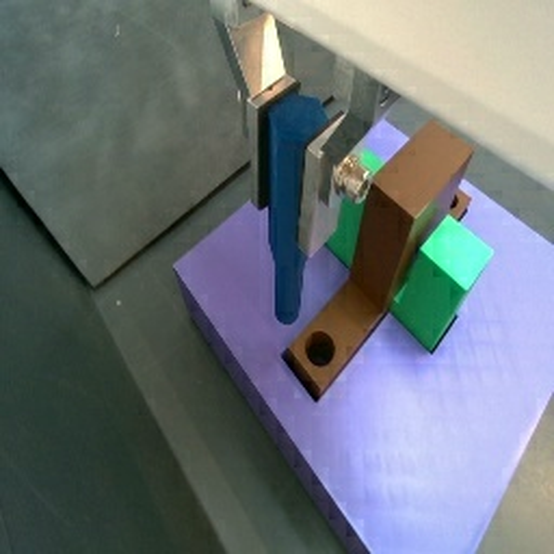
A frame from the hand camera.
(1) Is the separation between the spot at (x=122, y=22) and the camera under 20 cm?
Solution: Nope.
